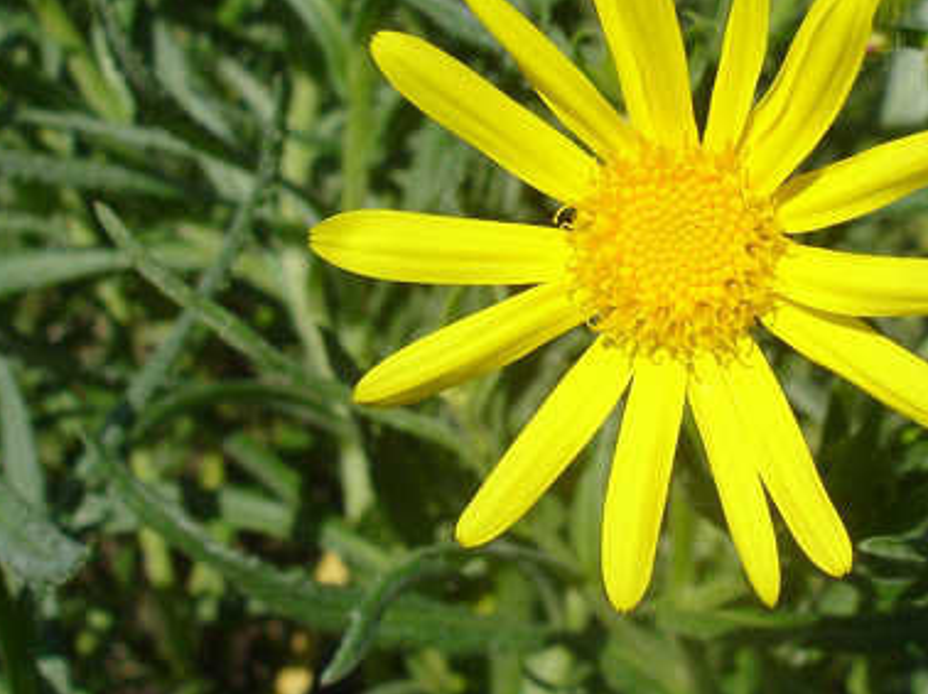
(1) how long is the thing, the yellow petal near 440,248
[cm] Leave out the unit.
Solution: 1
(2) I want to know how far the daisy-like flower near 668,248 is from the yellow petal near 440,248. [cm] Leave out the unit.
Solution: 1
